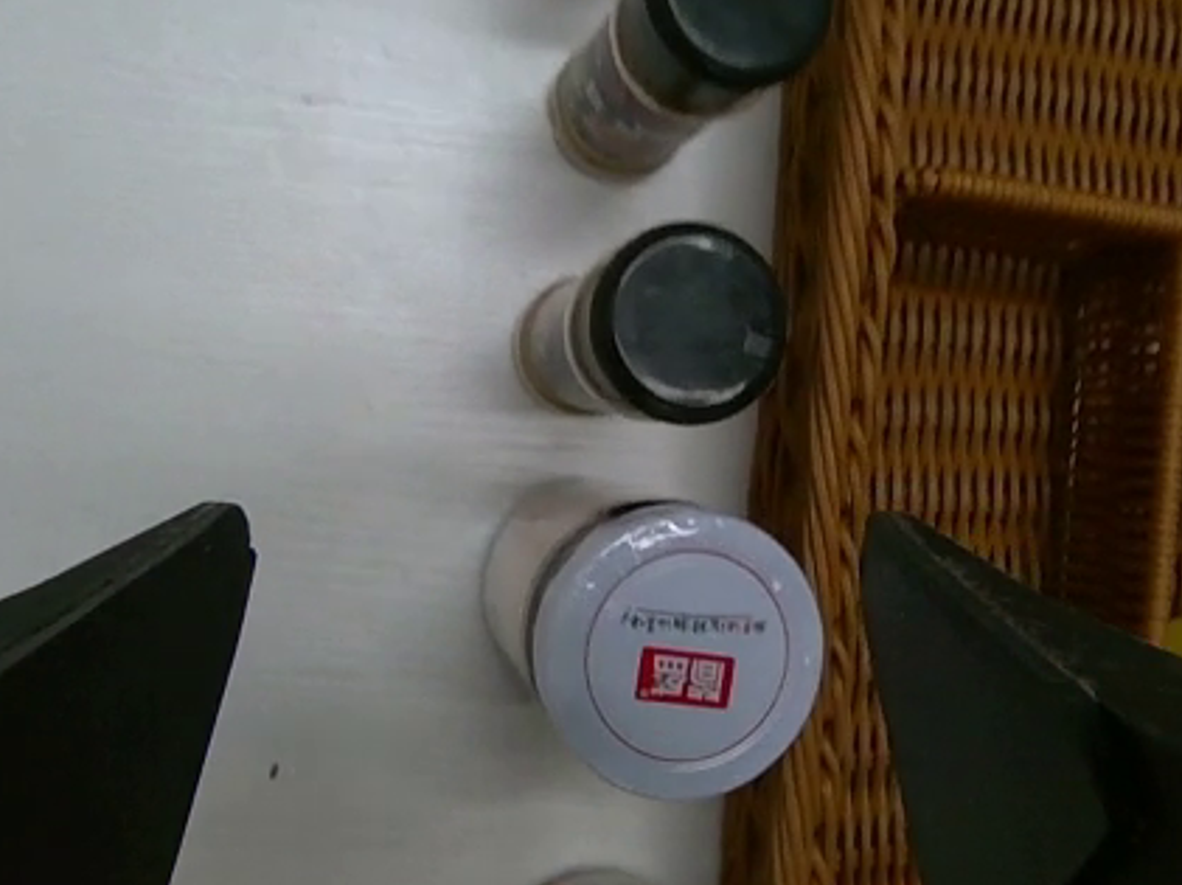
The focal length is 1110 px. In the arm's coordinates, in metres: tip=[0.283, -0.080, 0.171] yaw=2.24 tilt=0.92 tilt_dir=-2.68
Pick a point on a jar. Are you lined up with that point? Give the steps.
Jar: at (655, 622)
Where the gripper would land if lowered straight down: (417, 475)
Gap right in the picture ≈ 0.039 m
Gap up in the picture ≈ -0.025 m
Picture right, in the arm's axes = (cos(yaw), sin(yaw)) = (cos(2.24), sin(2.24)) = (-0.620, 0.784)
Picture up, in the arm's axes = (-sin(yaw), cos(yaw)) = (-0.784, -0.620)
Move = gap right * picture right + gap up * picture up = 0.039 * (-0.620, 0.784) + (-0.025) * (-0.784, -0.620) = (-0.005, 0.046) m
New position = tip + move = (0.283, -0.080) + (-0.005, 0.046) = (0.278, -0.034) m
Distance to move = sqrt((-0.005)^2 + 0.046^2) = 0.046 m
Lined up (within 0.02 m)? 0.046 >= 0.02, so no
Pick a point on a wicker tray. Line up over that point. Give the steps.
Wicker tray: at (1149, 116)
Where the gripper would land if lowered straight down: (417, 475)
Gap right in the picture ≈ 0.234 m
Gap up in the picture ≈ 0.114 m
Picture right, in the arm's axes = (cos(yaw), sin(yaw)) = (cos(2.24), sin(2.24)) = (-0.620, 0.784)
Picture up, in the arm's axes = (-sin(yaw), cos(yaw)) = (-0.784, -0.620)
Move = gap right * picture right + gap up * picture up = 0.234 * (-0.620, 0.784) + 0.114 * (-0.784, -0.620) = (-0.234, 0.113) m
New position = tip + move = (0.283, -0.080) + (-0.234, 0.113) = (0.049, 0.033) m
Distance to move = sqrt((-0.234)^2 + 0.113^2) = 0.260 m
Already lined up (within 0.02 m)? 0.260 >= 0.02, so no
